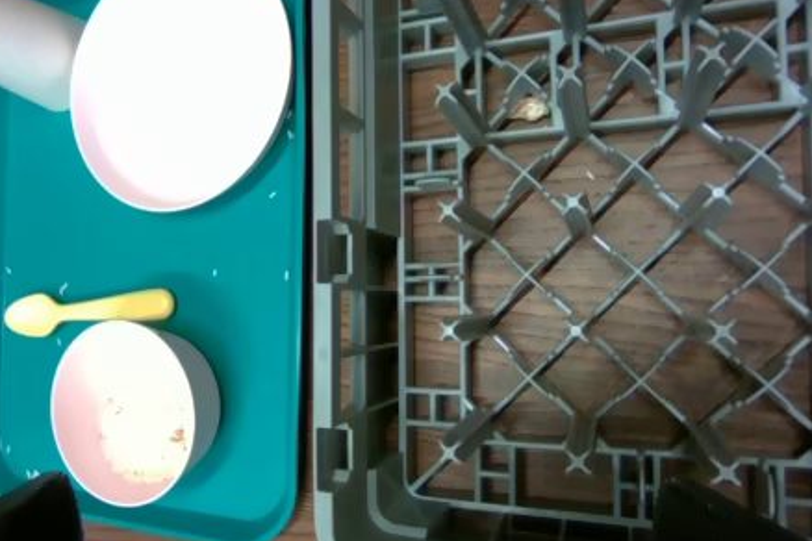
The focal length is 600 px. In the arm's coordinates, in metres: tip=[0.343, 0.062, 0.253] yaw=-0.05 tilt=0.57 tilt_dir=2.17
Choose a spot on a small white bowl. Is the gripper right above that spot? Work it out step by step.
Small white bowl: pixel (123, 360)
Going straight down, the gripper lands at: (531, 359)
Gap right in the picture ~ -0.269 m
Gap up in the picture ~ -0.011 m
Picture right, in the arm's axes = (cos(yaw), sin(yaw)) = (cos(-0.05), sin(-0.05)) = (0.999, -0.050)
Picture up, in the arm's axes = (-sin(yaw), cos(yaw)) = (0.050, 0.999)
Move = gap right * picture right + gap up * picture up = -0.269 * (0.999, -0.050) + (-0.011) * (0.050, 0.999) = (-0.269, 0.002) m
Goal = tip + move = (0.343, 0.062) + (-0.269, 0.002) = (0.074, 0.064) m
Length of the move = sqrt((-0.269)**2 + 0.002**2) = 0.269 m
Lined up (within 0.02 m)? 0.269 >= 0.02, so no
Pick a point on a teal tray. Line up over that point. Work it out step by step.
Teal tray: pixel (69, 245)
Going straight down, the gripper lands at: (531, 359)
Gap right in the picture ~ -0.350 m
Gap up in the picture ~ 0.073 m
Picture right, in the arm's axes = (cos(yaw), sin(yaw)) = (cos(-0.05), sin(-0.05)) = (0.999, -0.050)
Picture up, in the arm's axes = (-sin(yaw), cos(yaw)) = (0.050, 0.999)
Move = gap right * picture right + gap up * picture up = -0.350 * (0.999, -0.050) + 0.073 * (0.050, 0.999) = (-0.346, 0.090) m
Goal = tip + move = (0.343, 0.062) + (-0.346, 0.090) = (-0.003, 0.152) m
Length of the move = sqrt((-0.346)**2 + 0.090**2) = 0.358 m
Lined up to begin with (within 0.02 m)? 0.358 >= 0.02, so no
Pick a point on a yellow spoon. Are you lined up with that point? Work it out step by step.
Yellow spoon: pixel (38, 314)
Going straight down, the gripper lands at: (531, 359)
Gap right in the picture ~ -0.364 m
Gap up in the picture ~ 0.019 m
Picture right, in the arm's axes = (cos(yaw), sin(yaw)) = (cos(-0.05), sin(-0.05)) = (0.999, -0.050)
Picture up, in the arm's axes = (-sin(yaw), cos(yaw)) = (0.050, 0.999)
Move = gap right * picture right + gap up * picture up = -0.364 * (0.999, -0.050) + 0.019 * (0.050, 0.999) = (-0.363, 0.037) m
Goal = tip + move = (0.343, 0.062) + (-0.363, 0.037) = (-0.020, 0.099) m
Length of the move = sqrt((-0.363)**2 + 0.037**2) = 0.365 m
Lined up (within 0.02 m)? 0.365 >= 0.02, so no
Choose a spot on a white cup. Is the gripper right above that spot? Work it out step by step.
White cup: pixel (8, 37)
Going straight down, the gripper lands at: (531, 359)
Gap right in the picture ~ -0.333 m
Gap up in the picture ~ 0.206 m
Picture right, in the arm's axes = (cos(yaw), sin(yaw)) = (cos(-0.05), sin(-0.05)) = (0.999, -0.050)
Picture up, in the arm's axes = (-sin(yaw), cos(yaw)) = (0.050, 0.999)
Move = gap right * picture right + gap up * picture up = -0.333 * (0.999, -0.050) + 0.206 * (0.050, 0.999) = (-0.322, 0.222) m
Goal = tip + move = (0.343, 0.062) + (-0.322, 0.222) = (0.021, 0.284) m
Length of the move = sqrt((-0.322)**2 + 0.222**2) = 0.391 m
Lined up (within 0.02 m)? 0.391 >= 0.02, so no
